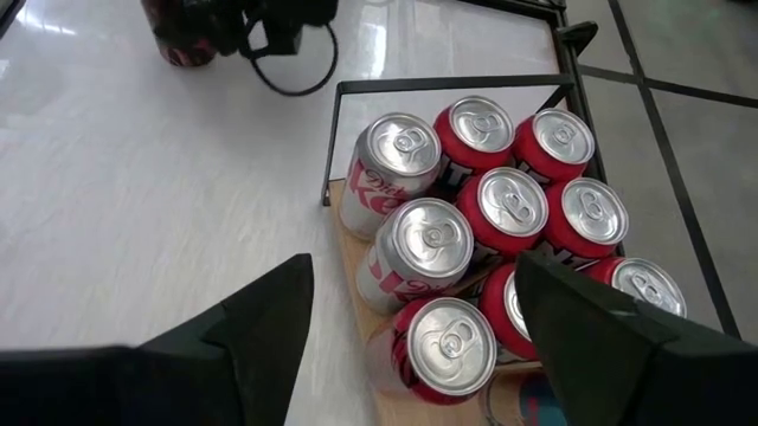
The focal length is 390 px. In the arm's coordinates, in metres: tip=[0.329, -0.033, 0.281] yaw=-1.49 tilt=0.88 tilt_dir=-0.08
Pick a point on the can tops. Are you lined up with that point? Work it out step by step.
Can tops: pixel (512, 202)
Where the gripper would land if it went straight down: (331, 381)
Offset right in the picture ~ 0.107 m
Offset up in the picture ~ 0.102 m
Picture right, in the arm's axes = (cos(yaw), sin(yaw)) = (cos(-1.49), sin(-1.49)) = (0.081, -0.997)
Picture up, in the arm's axes = (-sin(yaw), cos(yaw)) = (0.997, 0.081)
Move = offset right * picture right + offset up * picture up = 0.107 * (0.081, -0.997) + 0.102 * (0.997, 0.081) = (0.110, -0.098) m
New position = tip + move = (0.329, -0.033) + (0.110, -0.098) = (0.439, -0.131) m
Length of the move = sqrt(0.110**2 + (-0.098)**2) = 0.147 m
Lined up (within 0.02 m)? 0.147 >= 0.02, so no
